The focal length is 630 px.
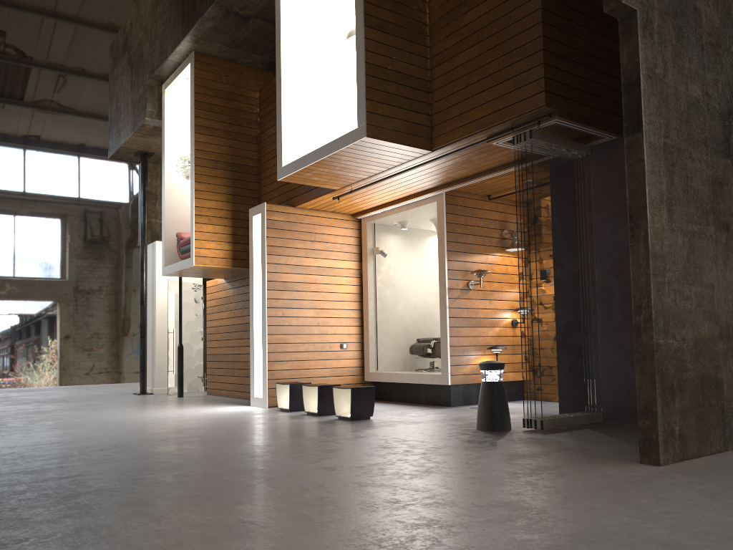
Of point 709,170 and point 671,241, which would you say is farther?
point 709,170

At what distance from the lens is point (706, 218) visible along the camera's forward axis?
4898 millimetres

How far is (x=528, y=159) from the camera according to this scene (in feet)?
21.0

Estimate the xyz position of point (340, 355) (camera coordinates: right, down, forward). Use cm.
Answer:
(-42, 78, 1017)

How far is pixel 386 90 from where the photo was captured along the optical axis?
22.6ft

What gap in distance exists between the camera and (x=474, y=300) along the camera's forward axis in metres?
9.13

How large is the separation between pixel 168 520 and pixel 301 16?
729cm

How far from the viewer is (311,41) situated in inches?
338

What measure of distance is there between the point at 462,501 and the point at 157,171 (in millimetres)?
12662

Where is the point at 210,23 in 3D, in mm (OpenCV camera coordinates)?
(-2340, -4238, 9484)

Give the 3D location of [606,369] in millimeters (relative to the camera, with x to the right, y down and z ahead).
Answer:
(2617, 680, 6908)

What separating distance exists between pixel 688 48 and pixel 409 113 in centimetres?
294

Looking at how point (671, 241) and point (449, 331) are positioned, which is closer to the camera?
point (671, 241)

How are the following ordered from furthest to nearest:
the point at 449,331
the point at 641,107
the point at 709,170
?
the point at 449,331
the point at 709,170
the point at 641,107

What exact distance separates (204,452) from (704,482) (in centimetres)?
372

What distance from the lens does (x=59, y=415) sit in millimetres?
8946

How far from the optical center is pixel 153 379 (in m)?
13.3

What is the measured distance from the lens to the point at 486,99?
21.4 feet

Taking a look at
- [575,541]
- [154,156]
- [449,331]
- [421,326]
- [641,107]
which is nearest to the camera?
[575,541]

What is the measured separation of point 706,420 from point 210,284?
32.1ft

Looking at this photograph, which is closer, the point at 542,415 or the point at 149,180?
the point at 542,415

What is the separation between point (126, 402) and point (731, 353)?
9.46 m

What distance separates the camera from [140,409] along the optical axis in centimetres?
962
